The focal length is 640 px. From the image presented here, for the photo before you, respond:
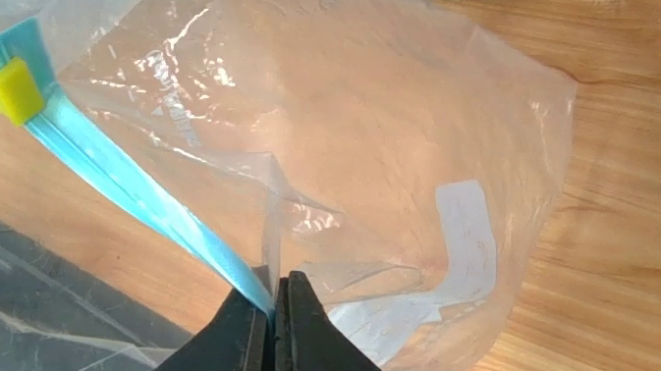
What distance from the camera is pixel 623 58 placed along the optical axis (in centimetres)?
33.7

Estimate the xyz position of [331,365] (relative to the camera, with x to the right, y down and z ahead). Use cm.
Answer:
(0.0, 2.5, 8.8)

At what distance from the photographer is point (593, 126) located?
1.131 feet

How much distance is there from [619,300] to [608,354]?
30 millimetres

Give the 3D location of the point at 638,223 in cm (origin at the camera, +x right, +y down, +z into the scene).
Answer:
(15.5, 2.0, 33.6)

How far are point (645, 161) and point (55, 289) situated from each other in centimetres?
49.4

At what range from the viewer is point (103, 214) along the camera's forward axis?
0.536 m

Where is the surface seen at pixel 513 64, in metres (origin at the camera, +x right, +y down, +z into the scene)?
(0.094, -0.063, 0.343)

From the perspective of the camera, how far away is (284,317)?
11.0cm

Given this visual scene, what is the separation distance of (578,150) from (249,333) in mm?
290

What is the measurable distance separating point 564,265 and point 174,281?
0.959 ft

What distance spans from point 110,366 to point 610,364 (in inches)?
15.47

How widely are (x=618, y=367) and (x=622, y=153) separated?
112 mm

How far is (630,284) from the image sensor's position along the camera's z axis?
0.338 metres

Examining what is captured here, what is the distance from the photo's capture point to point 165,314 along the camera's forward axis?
50.4cm

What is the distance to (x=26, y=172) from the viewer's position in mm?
593

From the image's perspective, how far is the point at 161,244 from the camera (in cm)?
50.2

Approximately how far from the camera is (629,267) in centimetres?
33.8
